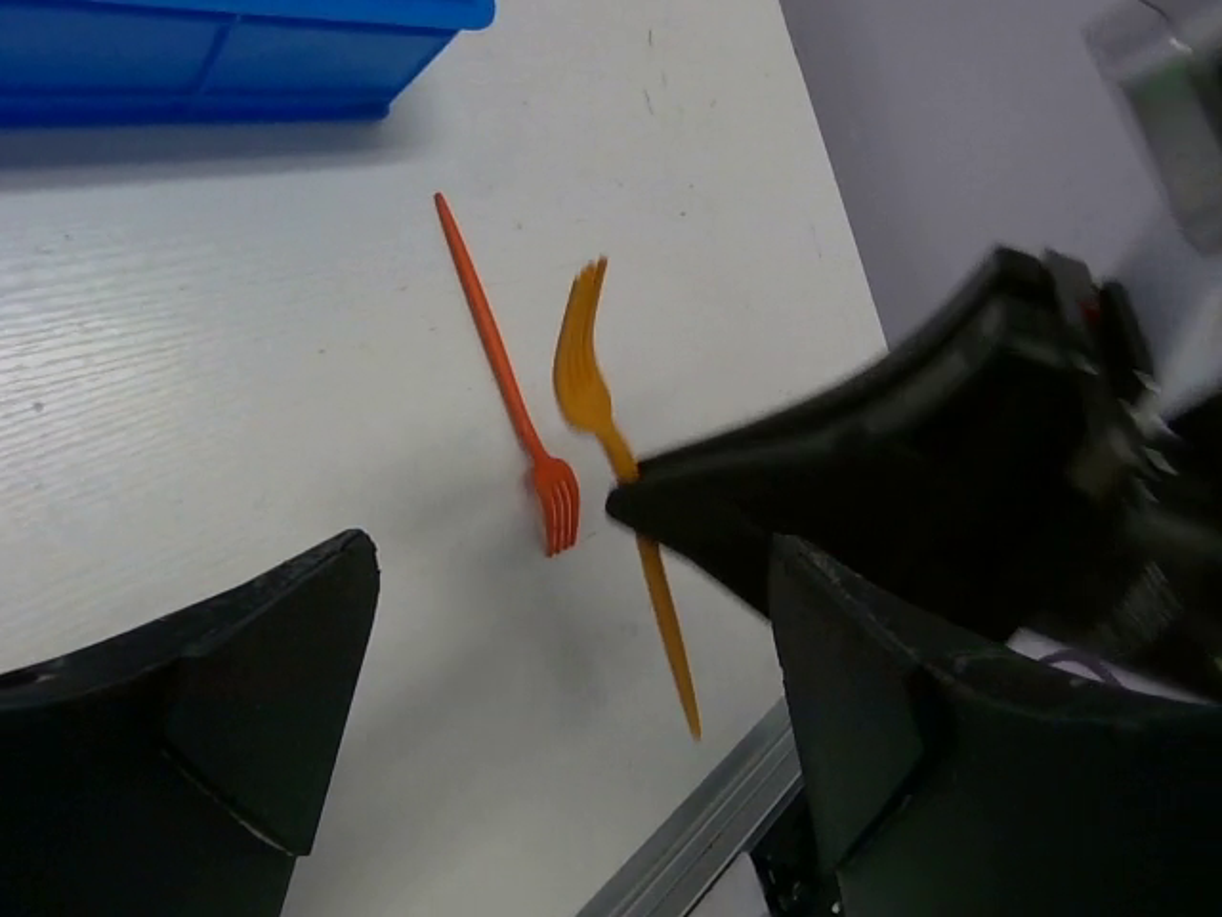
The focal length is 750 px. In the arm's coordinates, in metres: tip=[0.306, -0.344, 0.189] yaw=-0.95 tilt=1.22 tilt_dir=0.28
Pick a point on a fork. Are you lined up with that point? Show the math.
Fork: at (554, 482)
Going straight down, the gripper lands at: (271, 580)
Gap right in the image ~ 0.121 m
Gap up in the image ~ 0.050 m
Image right, in the arm's axes = (cos(yaw), sin(yaw)) = (cos(-0.95), sin(-0.95)) = (0.582, -0.813)
Image up, in the arm's axes = (-sin(yaw), cos(yaw)) = (0.813, 0.582)
Move = gap right * image right + gap up * image up = 0.121 * (0.582, -0.813) + 0.050 * (0.813, 0.582) = (0.111, -0.069) m
Goal = tip + move = (0.306, -0.344) + (0.111, -0.069) = (0.417, -0.413) m
Length of the move = sqrt(0.111**2 + (-0.069)**2) = 0.131 m
Lined up (within 0.02 m)? 0.131 >= 0.02, so no
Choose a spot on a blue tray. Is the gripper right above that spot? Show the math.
Blue tray: at (83, 62)
Going straight down, the gripper lands at: (271, 580)
Gap right in the image ~ -0.083 m
Gap up in the image ~ 0.148 m
Image right, in the arm's axes = (cos(yaw), sin(yaw)) = (cos(-0.95), sin(-0.95)) = (0.582, -0.813)
Image up, in the arm's axes = (-sin(yaw), cos(yaw)) = (0.813, 0.582)
Move = gap right * image right + gap up * image up = -0.083 * (0.582, -0.813) + 0.148 * (0.813, 0.582) = (0.072, 0.154) m
Goal = tip + move = (0.306, -0.344) + (0.072, 0.154) = (0.378, -0.190) m
Length of the move = sqrt(0.072**2 + 0.154**2) = 0.170 m
Lined up (within 0.02 m)? 0.170 >= 0.02, so no
